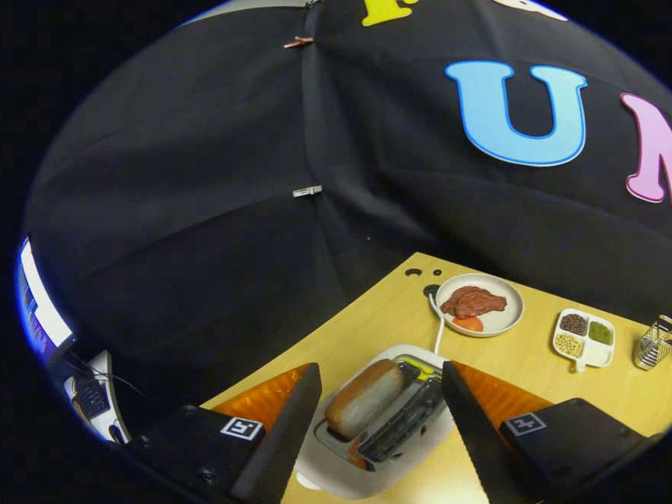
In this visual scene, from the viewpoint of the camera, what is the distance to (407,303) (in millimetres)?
541

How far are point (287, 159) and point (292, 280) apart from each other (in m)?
0.462

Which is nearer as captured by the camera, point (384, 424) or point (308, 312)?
point (384, 424)

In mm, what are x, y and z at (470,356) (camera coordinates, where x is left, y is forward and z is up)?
(-239, 366, -219)

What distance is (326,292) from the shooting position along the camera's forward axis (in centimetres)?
94.8

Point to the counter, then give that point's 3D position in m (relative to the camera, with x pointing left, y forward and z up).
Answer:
[544, 372], at (-0.358, 0.272, -0.245)

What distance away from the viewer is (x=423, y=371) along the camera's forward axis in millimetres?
212

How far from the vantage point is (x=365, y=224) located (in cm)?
86.4

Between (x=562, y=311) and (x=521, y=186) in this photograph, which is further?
(x=521, y=186)

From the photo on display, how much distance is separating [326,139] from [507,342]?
2.755ft

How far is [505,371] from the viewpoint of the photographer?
0.310 metres

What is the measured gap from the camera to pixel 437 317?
1.575 ft

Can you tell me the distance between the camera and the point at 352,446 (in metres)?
0.150

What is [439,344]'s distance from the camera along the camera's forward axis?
0.412m

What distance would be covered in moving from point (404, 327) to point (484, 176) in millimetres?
455

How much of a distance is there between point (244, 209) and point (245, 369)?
623 millimetres

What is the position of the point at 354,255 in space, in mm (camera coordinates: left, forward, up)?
(-70, 929, -16)

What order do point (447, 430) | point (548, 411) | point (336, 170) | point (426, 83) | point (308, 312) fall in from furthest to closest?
1. point (308, 312)
2. point (336, 170)
3. point (426, 83)
4. point (447, 430)
5. point (548, 411)
